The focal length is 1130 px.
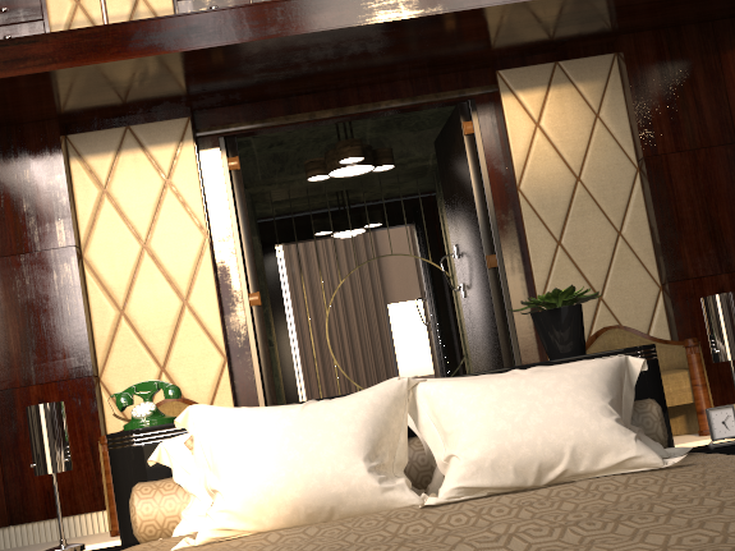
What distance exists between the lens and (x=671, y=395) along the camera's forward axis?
4877mm

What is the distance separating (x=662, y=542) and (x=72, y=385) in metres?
4.21

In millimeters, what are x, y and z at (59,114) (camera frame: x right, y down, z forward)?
(-1427, -745, 5292)

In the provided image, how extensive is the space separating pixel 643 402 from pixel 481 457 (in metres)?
0.79

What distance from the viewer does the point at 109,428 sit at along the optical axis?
5.25 meters

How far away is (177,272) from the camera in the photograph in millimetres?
5352

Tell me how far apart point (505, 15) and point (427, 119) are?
1.95 metres

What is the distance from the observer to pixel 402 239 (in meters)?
7.35

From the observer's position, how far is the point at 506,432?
2333mm

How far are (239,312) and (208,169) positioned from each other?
2.36ft

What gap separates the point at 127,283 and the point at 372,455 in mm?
3204

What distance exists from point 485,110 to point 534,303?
2.59 m

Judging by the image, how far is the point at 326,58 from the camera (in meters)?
5.11

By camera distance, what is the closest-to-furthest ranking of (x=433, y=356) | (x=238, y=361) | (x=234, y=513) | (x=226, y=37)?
(x=234, y=513)
(x=226, y=37)
(x=238, y=361)
(x=433, y=356)

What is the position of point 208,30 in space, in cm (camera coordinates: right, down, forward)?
(-66, -102, 475)

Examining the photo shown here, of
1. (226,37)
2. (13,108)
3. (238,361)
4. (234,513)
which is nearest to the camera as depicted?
(234,513)

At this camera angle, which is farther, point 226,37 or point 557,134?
point 557,134

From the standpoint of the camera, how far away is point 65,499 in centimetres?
512

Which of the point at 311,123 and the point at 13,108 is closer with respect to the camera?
the point at 13,108

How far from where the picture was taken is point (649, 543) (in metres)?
1.34

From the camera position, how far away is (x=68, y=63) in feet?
15.5

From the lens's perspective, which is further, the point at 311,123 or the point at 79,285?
the point at 311,123

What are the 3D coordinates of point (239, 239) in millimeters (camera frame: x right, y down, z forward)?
(-622, -174, 5536)
